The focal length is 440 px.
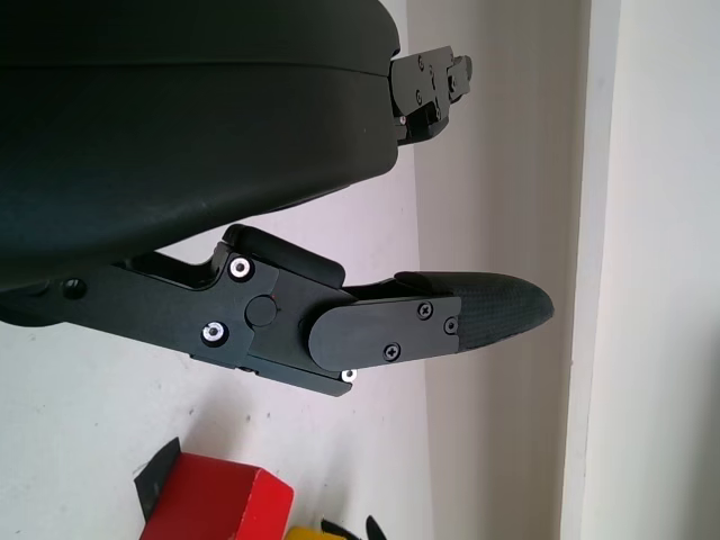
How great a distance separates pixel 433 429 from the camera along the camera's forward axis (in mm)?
753

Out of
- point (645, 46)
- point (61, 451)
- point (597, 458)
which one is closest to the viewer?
point (61, 451)

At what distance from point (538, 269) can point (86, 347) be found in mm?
544

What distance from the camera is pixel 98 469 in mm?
194

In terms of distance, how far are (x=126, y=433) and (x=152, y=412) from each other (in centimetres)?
1.7

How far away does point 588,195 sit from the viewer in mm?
473

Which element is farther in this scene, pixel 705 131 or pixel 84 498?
pixel 705 131

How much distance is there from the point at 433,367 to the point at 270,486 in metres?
0.51

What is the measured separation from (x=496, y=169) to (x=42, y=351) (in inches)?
20.33

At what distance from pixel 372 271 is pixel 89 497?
328 millimetres

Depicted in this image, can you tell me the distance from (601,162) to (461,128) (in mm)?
169

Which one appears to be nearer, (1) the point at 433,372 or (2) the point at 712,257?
(2) the point at 712,257

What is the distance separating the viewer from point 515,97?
1.700 ft

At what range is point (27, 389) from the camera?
16.2 centimetres

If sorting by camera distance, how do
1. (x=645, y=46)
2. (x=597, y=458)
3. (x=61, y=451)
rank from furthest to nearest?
(x=597, y=458)
(x=645, y=46)
(x=61, y=451)

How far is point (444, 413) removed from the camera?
2.409ft

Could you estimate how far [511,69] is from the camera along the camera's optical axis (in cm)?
50.8

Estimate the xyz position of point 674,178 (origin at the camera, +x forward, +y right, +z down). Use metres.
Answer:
(0.497, 0.359, -0.101)

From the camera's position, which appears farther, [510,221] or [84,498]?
[510,221]

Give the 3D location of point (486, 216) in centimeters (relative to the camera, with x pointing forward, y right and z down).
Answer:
(58.8, 17.0, -6.8)

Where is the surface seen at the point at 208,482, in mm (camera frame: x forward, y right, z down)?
(226, -77, 111)

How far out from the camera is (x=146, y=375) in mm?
217

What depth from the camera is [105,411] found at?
0.641ft
